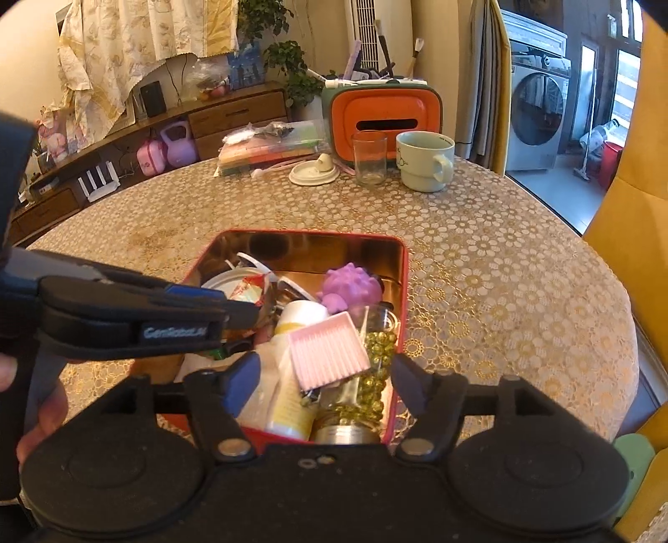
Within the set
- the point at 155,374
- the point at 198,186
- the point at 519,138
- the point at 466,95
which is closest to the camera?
the point at 155,374

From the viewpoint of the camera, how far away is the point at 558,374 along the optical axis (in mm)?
212

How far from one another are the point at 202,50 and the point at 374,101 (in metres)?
1.503

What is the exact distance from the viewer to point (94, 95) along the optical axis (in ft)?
3.818

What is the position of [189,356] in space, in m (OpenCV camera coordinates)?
(-0.121, 0.062, 0.248)

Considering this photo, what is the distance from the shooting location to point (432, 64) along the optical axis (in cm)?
126.4

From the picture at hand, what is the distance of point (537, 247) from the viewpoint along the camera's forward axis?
12.94 inches

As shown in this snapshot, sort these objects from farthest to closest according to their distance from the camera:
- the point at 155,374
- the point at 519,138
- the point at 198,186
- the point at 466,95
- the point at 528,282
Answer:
the point at 519,138, the point at 466,95, the point at 198,186, the point at 528,282, the point at 155,374

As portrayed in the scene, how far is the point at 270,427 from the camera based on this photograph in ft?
0.534

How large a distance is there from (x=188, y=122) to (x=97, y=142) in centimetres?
66.8

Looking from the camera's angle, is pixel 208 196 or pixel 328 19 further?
pixel 328 19

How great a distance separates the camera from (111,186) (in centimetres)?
150.4

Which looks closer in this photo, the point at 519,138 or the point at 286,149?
the point at 286,149

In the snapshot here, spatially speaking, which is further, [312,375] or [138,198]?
[138,198]

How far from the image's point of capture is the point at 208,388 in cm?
8.1

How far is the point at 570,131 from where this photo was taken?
1.493 m

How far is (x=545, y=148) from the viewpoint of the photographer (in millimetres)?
1480

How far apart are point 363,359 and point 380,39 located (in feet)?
1.666

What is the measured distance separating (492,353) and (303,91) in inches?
62.15

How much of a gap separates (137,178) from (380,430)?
1.926 meters

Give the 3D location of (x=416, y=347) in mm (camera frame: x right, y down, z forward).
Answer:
(75, 53, 254)

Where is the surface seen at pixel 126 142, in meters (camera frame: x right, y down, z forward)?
(-1.272, -0.902, 1.507)

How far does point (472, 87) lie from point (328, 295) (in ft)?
4.439
